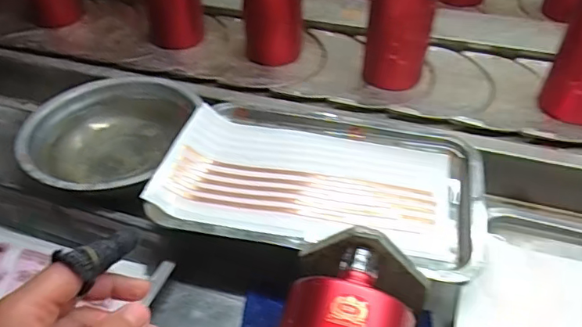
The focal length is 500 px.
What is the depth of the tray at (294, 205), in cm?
50.2
